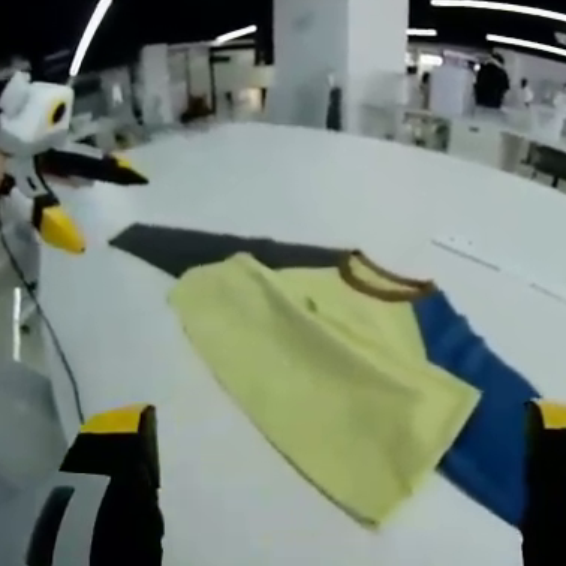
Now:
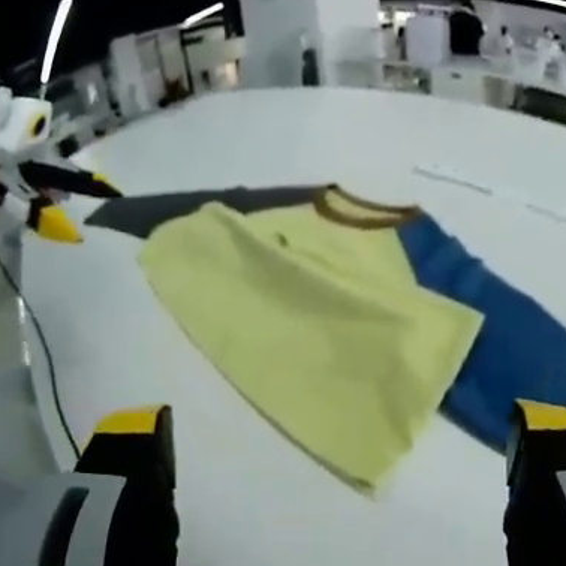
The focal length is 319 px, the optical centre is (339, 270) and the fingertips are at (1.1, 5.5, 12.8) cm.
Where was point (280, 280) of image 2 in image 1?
[308, 343]
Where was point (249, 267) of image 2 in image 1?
[279, 326]
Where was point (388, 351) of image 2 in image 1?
[398, 417]
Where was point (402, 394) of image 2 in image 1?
[407, 453]
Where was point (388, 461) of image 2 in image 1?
[391, 504]
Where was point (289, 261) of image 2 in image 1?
[317, 326]
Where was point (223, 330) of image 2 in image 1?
[254, 382]
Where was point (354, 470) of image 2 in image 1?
[362, 510]
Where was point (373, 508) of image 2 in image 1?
[376, 543]
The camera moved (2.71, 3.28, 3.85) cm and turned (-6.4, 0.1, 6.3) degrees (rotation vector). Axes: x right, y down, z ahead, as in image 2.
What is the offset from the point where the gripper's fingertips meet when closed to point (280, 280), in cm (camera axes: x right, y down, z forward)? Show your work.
Same point in image 1: (308, 343)
Lens distortion: small
With the camera's turn undone = (308, 343) rotated by (6.4, -0.1, -6.3) degrees = (314, 309)
Parallax in x = 314 - 280 = 34 px
Pixels from centre = 314 - 339 = -25 px
Depth = (focal length * move right - pixels from centre * move ahead) / parallax = (319 * 2.71 - (-25) * 3.85) / 34 = (864.49 - (-96.25)) / 34 = 960.74 / 34 = 28.3 cm
Right of the camera = (x - centre x) * depth / focal length = (280 - 339) * 28.3 / 319 = -5.2 cm
Down from the camera = (y - centre y) * depth / focal length = (280 - 270) * 28.3 / 319 = 0.9 cm
Offset = (right, down, depth) - fingertips = (-5.2, 0.9, 28.3) - (1.1, 5.5, 12.8) = (-6.3, -4.6, 15.5) cm
Between the fingers? no
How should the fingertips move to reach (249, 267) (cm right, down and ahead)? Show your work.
Same point in image 1: (279, 326)
Lens distortion: small
With the camera's turn undone = (279, 326) rotated by (6.4, -0.1, -6.3) degrees = (284, 296)
Parallax in x = 284 - 249 = 35 px
Pixels from centre = 284 - 339 = -55 px
Depth = (focal length * move right - pixels from centre * move ahead) / parallax = (319 * 2.71 - (-55) * 3.85) / 35 = (864.49 - (-211.75)) / 35 = 1076.24 / 35 = 30.7 cm
Right of the camera ~ -8.9 cm
Down from the camera ~ -0.3 cm
Offset = (right, down, depth) - fingertips = (-8.9, -0.3, 30.7) - (1.1, 5.5, 12.8) = (-10.0, -5.8, 17.9) cm
Between the fingers? no
